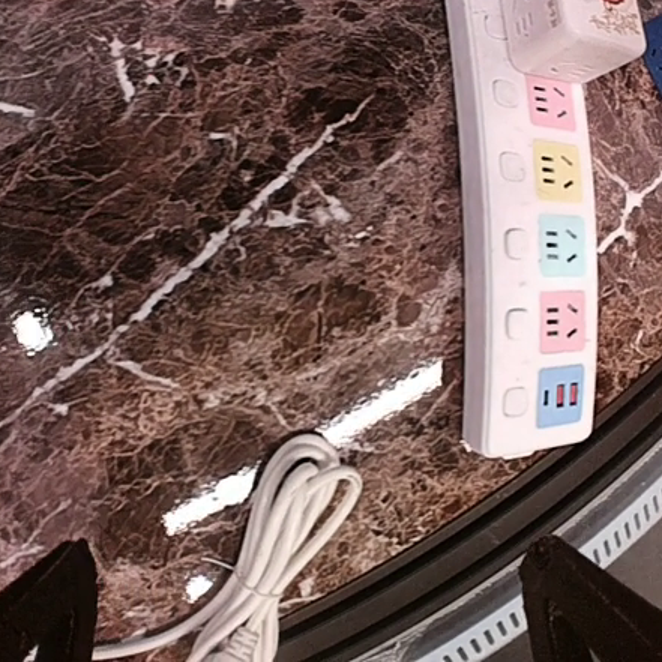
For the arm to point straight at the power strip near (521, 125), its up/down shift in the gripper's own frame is 2.9 inches up.
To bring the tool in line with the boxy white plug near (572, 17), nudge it right.
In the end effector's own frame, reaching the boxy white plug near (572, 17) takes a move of 4.8 inches to the right, 5.2 inches up and 6.7 inches forward.
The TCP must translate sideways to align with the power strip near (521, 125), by 4.5 inches to the right.
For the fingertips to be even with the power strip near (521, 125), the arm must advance 8.2 inches.
